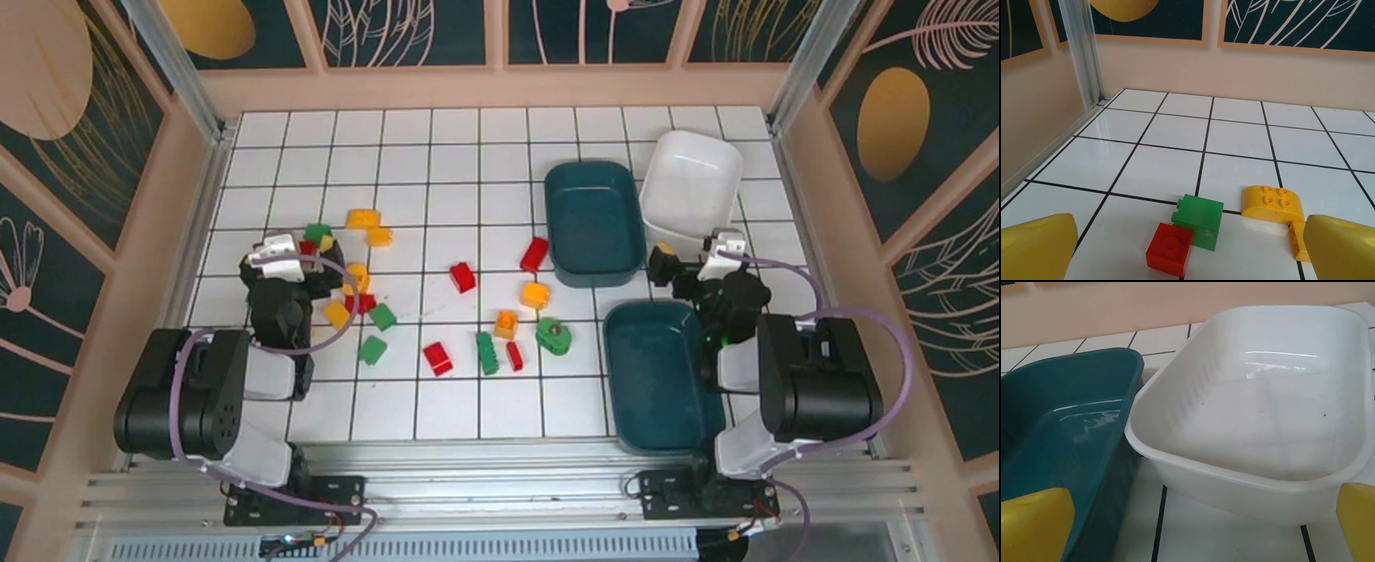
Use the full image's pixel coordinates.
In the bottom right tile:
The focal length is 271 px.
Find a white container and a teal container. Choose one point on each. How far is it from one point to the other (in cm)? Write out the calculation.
White container: at (1265, 419), depth: about 26.4 cm
Teal container: at (1047, 432), depth: about 29.5 cm
Offset across the image: about 23.2 cm
Depth offset = 29.5 - 26.4 = 3.1 cm
Total distance = sqrt(offset across the image^2 + depth offset^2) = sqrt(23.2^2 + 3.1^2) = 23.4 cm
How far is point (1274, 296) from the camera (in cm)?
44.7
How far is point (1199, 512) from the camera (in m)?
0.199
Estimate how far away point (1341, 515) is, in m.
0.090
